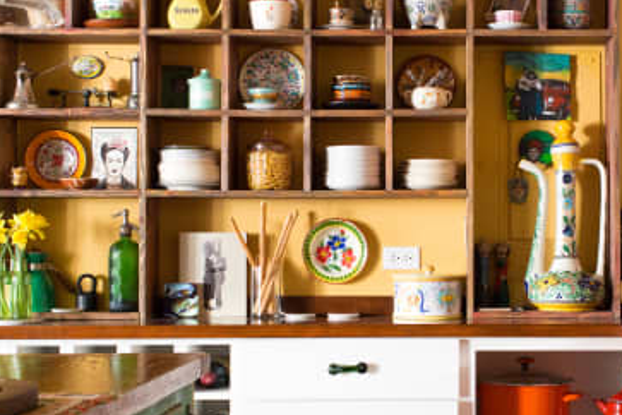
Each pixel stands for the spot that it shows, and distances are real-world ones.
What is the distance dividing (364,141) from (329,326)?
0.82m

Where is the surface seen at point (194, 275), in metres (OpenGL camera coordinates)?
(-0.41, -0.24, -3.71)

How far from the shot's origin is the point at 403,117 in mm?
3544

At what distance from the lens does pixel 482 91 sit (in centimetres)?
367

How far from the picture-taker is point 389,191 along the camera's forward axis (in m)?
3.45

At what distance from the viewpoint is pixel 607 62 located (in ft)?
11.5

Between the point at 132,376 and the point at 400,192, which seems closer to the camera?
the point at 132,376

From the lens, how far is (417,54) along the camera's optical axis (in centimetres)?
370

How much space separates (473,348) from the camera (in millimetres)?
3139

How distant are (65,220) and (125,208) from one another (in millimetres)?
215

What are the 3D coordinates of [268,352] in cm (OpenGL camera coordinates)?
(-13, -44, -318)

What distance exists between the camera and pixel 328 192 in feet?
11.4

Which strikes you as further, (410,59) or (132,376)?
(410,59)

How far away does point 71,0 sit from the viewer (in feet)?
11.8

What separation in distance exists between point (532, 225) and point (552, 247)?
186 mm

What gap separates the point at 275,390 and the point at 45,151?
1.29m

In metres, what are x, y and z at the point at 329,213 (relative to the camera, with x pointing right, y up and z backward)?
(0.07, -0.02, -3.71)

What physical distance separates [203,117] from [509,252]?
1.17 metres

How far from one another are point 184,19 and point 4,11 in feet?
4.76

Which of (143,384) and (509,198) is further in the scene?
(509,198)

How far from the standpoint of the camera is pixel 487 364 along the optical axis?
11.7 feet
